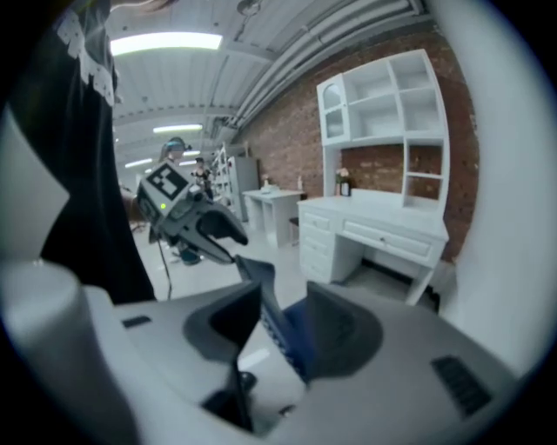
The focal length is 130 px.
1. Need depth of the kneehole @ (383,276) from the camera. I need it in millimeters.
1100 millimeters
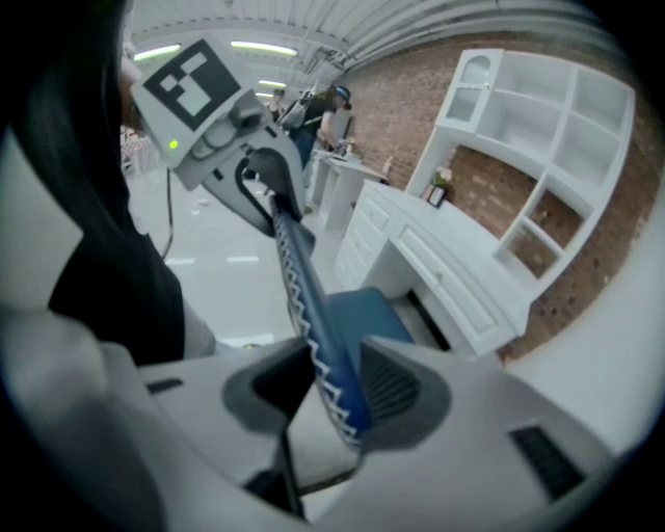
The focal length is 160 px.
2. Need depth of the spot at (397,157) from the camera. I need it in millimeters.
1376 millimeters
